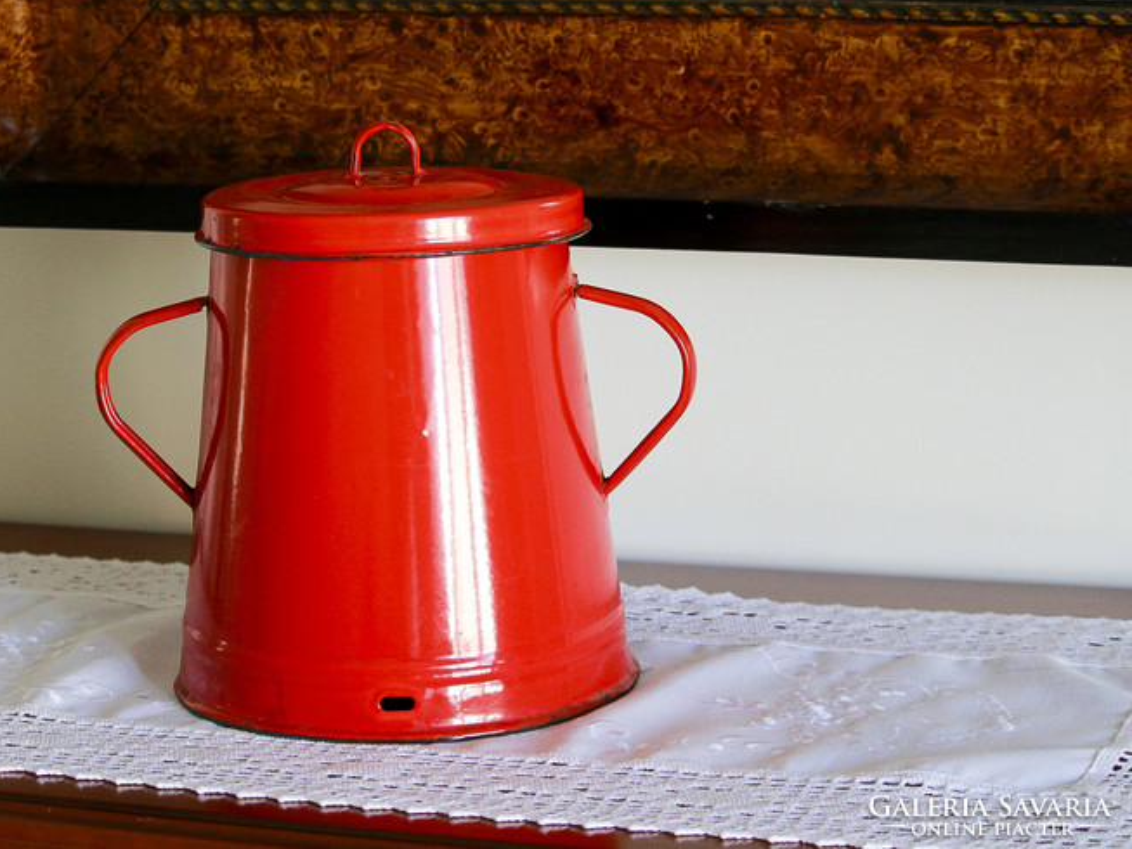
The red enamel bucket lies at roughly one hundred twenty-three centimetres from the camera.
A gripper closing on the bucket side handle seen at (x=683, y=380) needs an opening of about eight centimetres.
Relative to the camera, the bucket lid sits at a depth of one hundred twenty-two centimetres.
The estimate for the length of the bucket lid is twenty centimetres.
